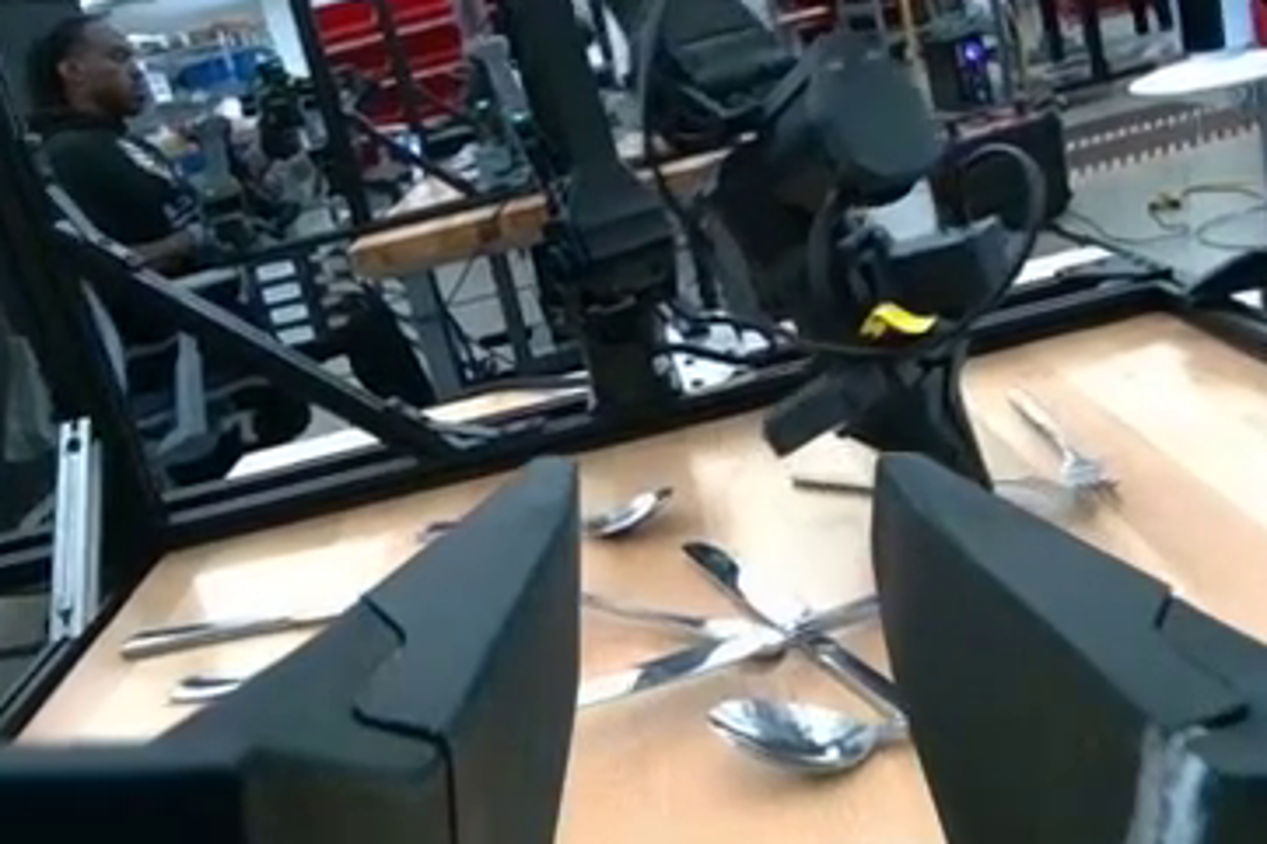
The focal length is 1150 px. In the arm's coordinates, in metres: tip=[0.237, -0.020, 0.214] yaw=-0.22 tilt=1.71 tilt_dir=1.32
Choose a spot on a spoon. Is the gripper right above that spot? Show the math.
Spoon: at (796, 733)
Where the gripper would land: below the picture
Gap right in the picture ≈ 0.006 m
Gap up in the picture ≈ 0.267 m
Picture right, in the arm's axes = (cos(yaw), sin(yaw)) = (cos(-0.22), sin(-0.22)) = (0.976, -0.218)
Picture up, in the arm's axes = (-sin(yaw), cos(yaw)) = (0.218, 0.976)
Move = gap right × picture right + gap up × picture up = 0.006 × (0.976, -0.218) + 0.267 × (0.218, 0.976) = (0.064, 0.259) m
New position = tip + move = (0.237, -0.020) + (0.064, 0.259) = (0.301, 0.239) m
Length of the move = √(0.064² + 0.259²) = 0.267 m
Lined up (within 0.02 m)? 0.267 ≥ 0.02, so no
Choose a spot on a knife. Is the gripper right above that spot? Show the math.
Knife: at (764, 600)
Where the gripper would land: below the picture
Gap right in the picture ≈ 0.007 m
Gap up in the picture ≈ 0.384 m
Picture right, in the arm's axes = (cos(yaw), sin(yaw)) = (cos(-0.22), sin(-0.22)) = (0.976, -0.218)
Picture up, in the arm's axes = (-sin(yaw), cos(yaw)) = (0.218, 0.976)
Move = gap right × picture right + gap up × picture up = 0.007 × (0.976, -0.218) + 0.384 × (0.218, 0.976) = (0.091, 0.373) m
New position = tip + move = (0.237, -0.020) + (0.091, 0.373) = (0.328, 0.353) m
Length of the move = √(0.091² + 0.373²) = 0.384 m
Lined up (within 0.02 m)? 0.384 ≥ 0.02, so no
